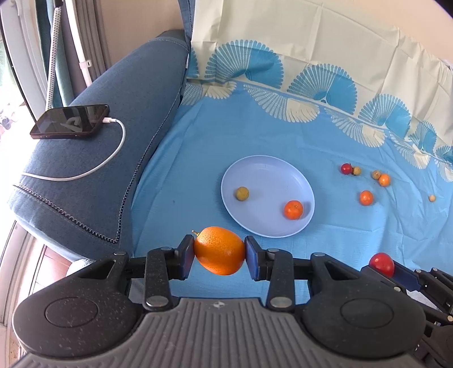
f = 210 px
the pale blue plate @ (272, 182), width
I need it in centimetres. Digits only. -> 19.6
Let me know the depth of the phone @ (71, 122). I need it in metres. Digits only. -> 0.272
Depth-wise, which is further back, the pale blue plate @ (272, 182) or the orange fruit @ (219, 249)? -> pale blue plate
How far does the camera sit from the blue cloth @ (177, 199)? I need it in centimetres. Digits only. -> 40.7
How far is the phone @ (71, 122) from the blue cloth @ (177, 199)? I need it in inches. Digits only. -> 9.8
